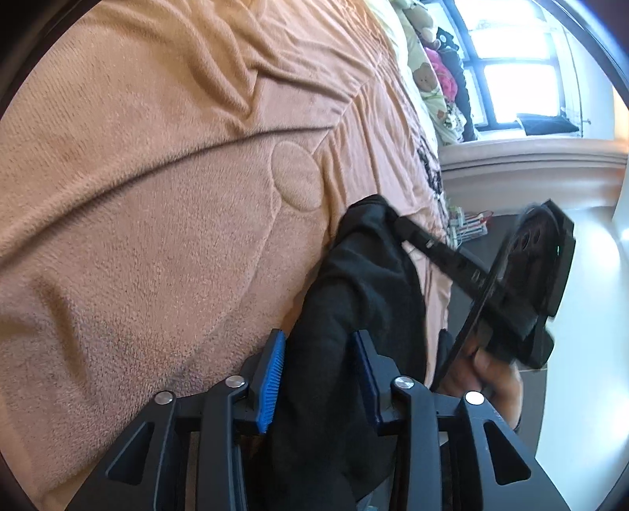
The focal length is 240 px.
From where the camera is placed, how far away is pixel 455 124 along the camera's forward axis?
1.192m

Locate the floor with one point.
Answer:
(495, 244)

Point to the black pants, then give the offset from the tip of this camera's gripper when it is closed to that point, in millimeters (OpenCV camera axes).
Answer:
[366,291], offset (29, -23, 5)

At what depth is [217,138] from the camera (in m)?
0.095

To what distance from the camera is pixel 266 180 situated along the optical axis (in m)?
0.125

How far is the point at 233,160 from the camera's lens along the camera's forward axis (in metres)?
0.105

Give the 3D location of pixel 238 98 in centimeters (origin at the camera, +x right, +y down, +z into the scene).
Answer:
(-4.2, -9.4, 10.2)

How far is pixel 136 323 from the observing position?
6.4 cm

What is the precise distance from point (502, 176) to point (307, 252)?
182.8 cm

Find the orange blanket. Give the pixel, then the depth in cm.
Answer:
[157, 220], 7.4 cm

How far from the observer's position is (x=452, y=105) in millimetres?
1147

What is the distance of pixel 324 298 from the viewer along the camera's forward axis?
12.9 cm

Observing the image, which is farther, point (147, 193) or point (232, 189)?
point (232, 189)

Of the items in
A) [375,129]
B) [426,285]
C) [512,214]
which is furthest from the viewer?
[512,214]

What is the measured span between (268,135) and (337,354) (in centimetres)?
12.8

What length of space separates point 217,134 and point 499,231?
2129mm

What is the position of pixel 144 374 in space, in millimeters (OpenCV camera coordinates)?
(-60, 36, 63)

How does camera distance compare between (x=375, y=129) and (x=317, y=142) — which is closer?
(x=317, y=142)

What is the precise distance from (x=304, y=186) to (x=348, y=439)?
15.4cm

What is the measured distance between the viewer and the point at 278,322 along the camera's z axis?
0.124 metres
